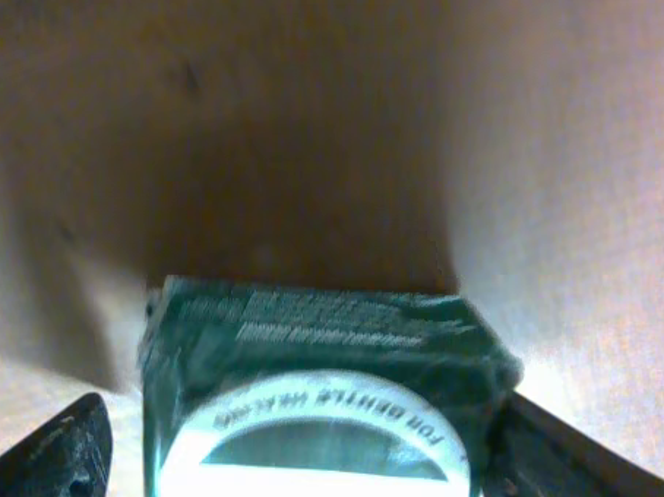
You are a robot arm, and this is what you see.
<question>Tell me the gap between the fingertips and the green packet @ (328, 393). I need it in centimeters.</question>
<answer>about 2.4 cm</answer>
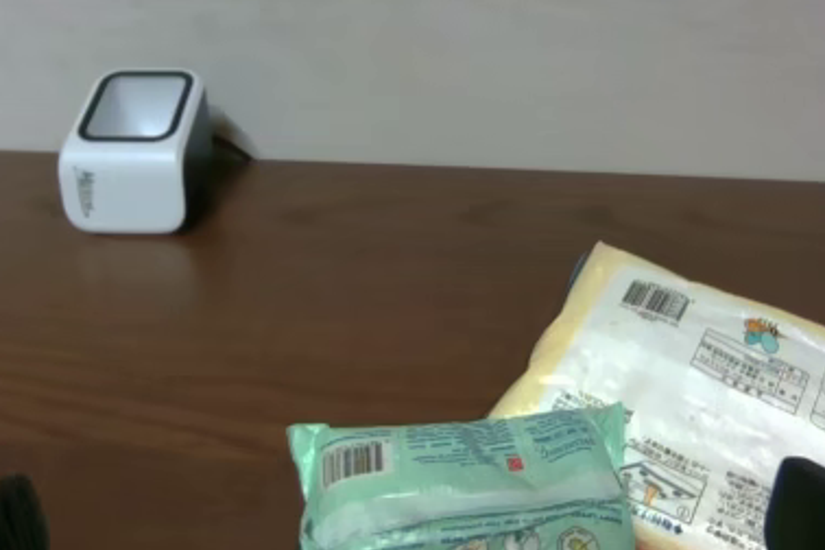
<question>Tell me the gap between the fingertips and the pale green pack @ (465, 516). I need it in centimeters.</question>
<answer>about 14.4 cm</answer>
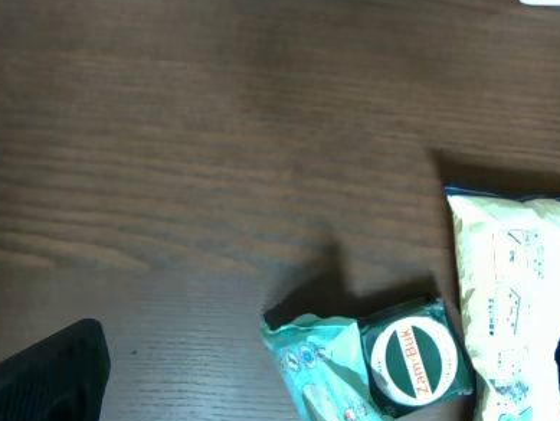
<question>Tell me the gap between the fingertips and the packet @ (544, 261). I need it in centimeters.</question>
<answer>about 22.2 cm</answer>
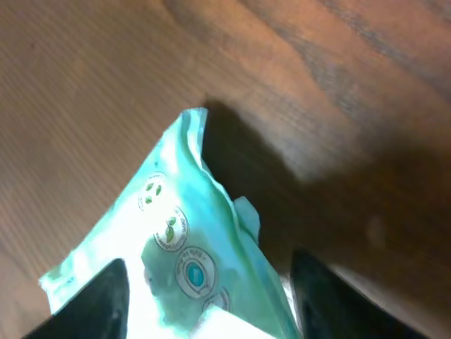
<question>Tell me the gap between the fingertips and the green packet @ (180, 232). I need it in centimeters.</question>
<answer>about 1.7 cm</answer>
